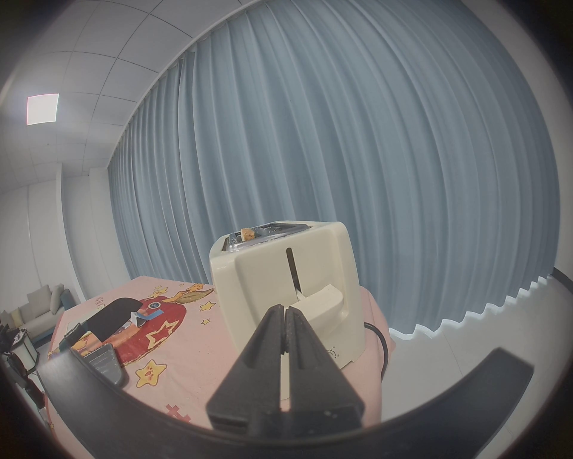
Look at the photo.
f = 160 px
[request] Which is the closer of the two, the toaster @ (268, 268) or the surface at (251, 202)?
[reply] toaster @ (268, 268)
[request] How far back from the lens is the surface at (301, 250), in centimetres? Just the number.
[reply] 11.6
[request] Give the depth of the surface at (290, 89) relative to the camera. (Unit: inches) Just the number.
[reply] 27.2
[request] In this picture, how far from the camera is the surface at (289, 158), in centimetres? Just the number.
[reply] 76.4
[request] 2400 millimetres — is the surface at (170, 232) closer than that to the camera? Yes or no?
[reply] Yes
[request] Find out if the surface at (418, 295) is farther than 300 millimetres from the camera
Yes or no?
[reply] Yes
